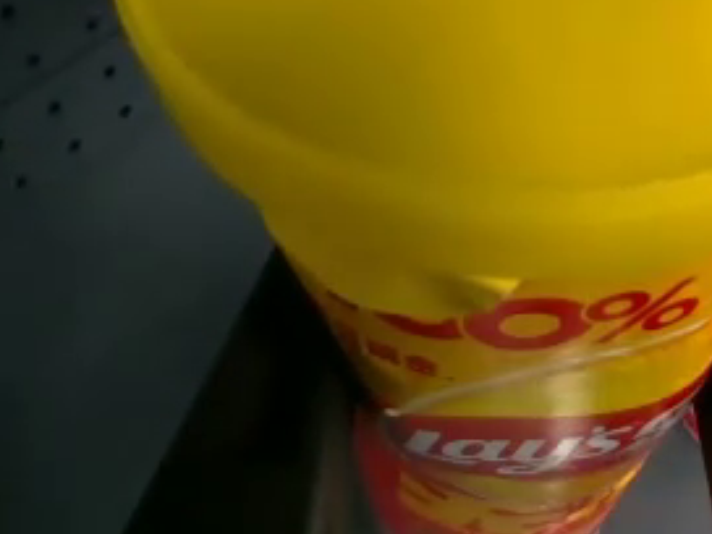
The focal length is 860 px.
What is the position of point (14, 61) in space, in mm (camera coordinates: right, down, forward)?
(-120, -73, 312)

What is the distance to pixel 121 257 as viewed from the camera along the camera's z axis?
1.138ft

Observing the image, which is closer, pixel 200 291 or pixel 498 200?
pixel 498 200

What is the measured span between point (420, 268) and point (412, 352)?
0.059ft

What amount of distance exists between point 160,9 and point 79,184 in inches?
12.61

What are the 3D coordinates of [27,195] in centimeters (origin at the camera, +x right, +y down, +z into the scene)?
(-13.0, -2.9, 35.6)

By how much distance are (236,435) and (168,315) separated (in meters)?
0.258

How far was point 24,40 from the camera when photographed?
308mm

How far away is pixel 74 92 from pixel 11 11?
4.6 centimetres

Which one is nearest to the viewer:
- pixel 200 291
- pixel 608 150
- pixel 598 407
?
pixel 608 150

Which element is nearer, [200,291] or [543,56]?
[543,56]

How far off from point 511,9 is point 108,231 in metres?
0.315

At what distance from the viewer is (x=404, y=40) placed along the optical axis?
0.057 meters

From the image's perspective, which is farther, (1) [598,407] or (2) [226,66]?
(1) [598,407]

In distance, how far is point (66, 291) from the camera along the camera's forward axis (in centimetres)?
34.2

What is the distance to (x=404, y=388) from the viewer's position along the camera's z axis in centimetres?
8.5

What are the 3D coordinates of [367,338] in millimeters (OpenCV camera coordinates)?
(1, 7, 80)

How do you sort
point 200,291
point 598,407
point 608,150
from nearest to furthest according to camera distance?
point 608,150
point 598,407
point 200,291

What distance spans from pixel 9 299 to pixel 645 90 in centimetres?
32.6

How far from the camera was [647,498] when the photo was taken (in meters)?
0.289

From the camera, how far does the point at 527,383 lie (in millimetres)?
76

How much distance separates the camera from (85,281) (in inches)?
13.50

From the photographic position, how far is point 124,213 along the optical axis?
35.6 cm
